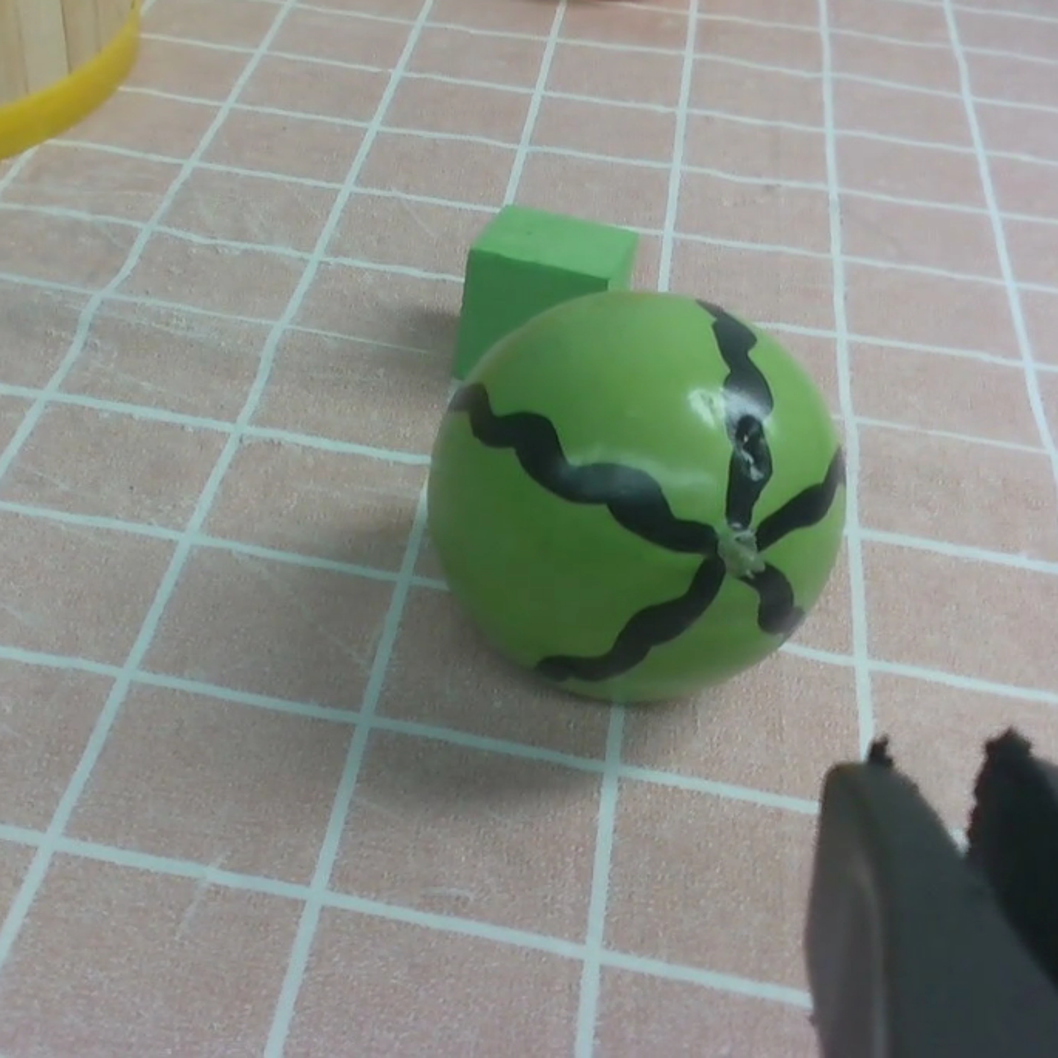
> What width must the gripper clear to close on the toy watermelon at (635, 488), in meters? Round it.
0.07 m.
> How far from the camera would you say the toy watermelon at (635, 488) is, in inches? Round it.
9 in.
